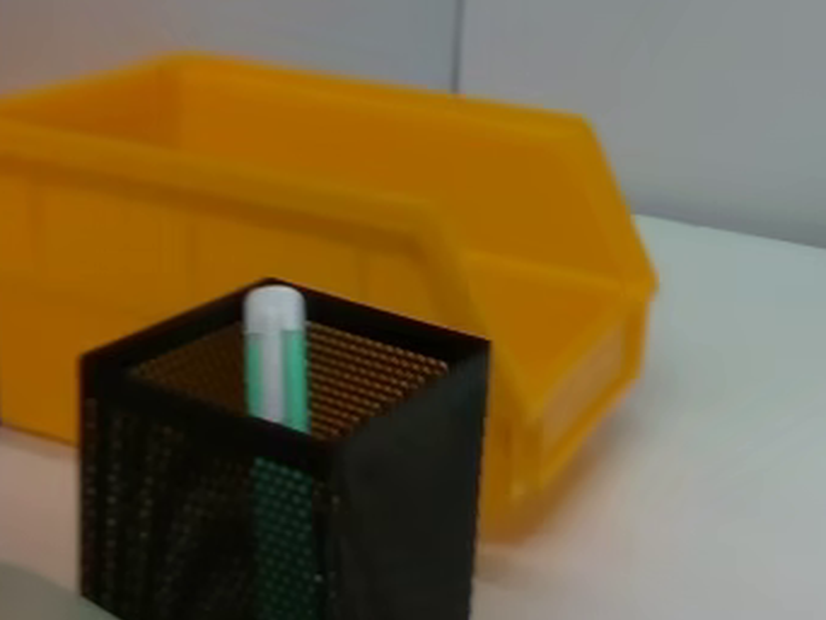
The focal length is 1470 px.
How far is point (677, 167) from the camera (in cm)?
86.6
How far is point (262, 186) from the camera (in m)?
0.456
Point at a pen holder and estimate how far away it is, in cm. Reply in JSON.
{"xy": [298, 565], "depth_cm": 31.9}
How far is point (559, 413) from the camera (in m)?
0.476
